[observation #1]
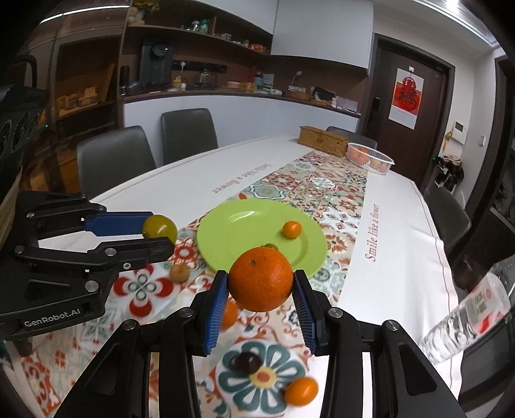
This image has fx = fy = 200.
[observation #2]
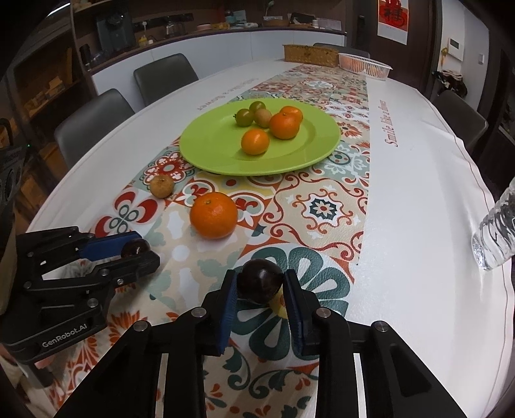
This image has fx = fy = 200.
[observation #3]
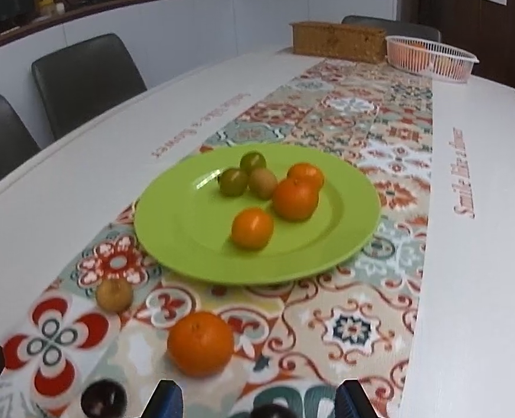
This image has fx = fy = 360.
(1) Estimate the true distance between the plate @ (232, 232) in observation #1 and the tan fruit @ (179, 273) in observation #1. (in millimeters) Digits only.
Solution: 131
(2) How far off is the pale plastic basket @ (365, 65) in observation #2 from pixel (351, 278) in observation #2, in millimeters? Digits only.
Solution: 919
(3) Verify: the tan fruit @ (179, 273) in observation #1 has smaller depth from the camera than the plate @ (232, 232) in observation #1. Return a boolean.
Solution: true
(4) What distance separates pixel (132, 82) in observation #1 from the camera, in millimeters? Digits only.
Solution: 696
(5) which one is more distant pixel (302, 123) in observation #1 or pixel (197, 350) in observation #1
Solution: pixel (302, 123) in observation #1
